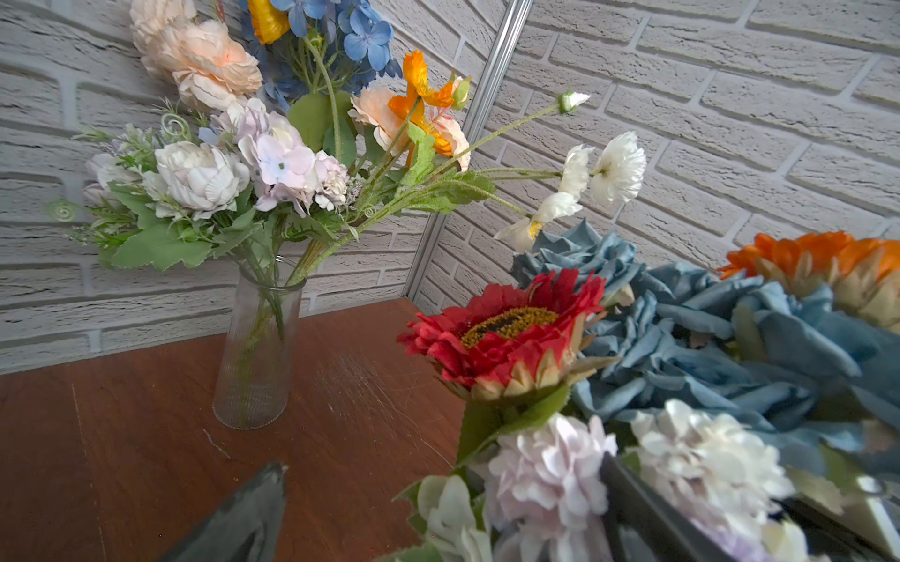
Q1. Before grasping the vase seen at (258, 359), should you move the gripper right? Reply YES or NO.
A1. NO

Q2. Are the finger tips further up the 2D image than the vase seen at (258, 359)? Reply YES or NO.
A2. NO

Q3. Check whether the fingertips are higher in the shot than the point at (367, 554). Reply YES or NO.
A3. YES

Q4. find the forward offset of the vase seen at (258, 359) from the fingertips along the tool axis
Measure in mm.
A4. 245 millimeters

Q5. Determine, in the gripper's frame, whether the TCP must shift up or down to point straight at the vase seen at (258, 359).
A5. down

